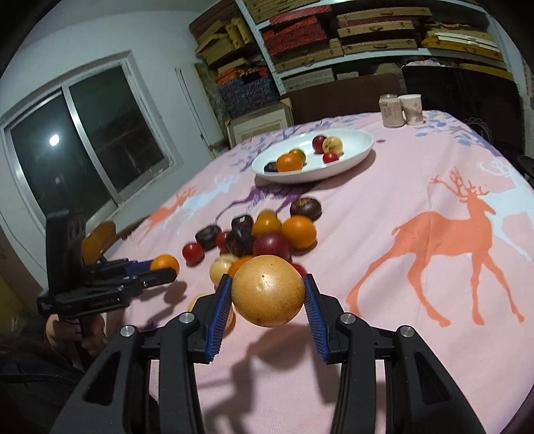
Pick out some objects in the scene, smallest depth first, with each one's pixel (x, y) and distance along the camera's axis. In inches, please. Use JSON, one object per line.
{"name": "dark brown chestnut", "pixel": [239, 242], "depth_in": 8.9}
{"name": "dark brown chestnut", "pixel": [310, 207], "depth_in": 10.0}
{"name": "red cherry tomato", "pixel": [221, 238], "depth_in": 10.4}
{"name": "red cherry tomato", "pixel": [193, 253], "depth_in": 10.5}
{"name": "dark brown chestnut", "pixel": [245, 222], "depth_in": 11.1}
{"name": "dark brown chestnut", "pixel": [206, 237], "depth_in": 11.2}
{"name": "red cherry tomato", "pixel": [328, 157], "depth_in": 13.1}
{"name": "white paper cup", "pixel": [411, 104], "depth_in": 14.7}
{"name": "white plate", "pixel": [357, 144], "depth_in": 14.9}
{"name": "red cherry tomato", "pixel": [317, 142], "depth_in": 15.9}
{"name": "brown wooden chair", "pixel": [94, 246], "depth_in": 28.0}

